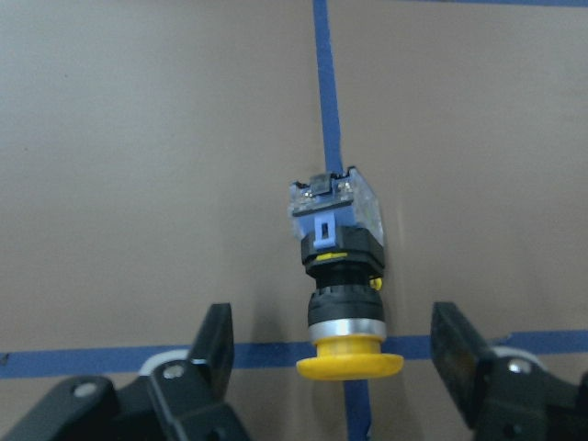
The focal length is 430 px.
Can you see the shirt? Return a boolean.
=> false
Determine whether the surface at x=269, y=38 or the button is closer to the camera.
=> the button
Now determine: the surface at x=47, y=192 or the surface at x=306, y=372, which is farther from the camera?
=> the surface at x=47, y=192
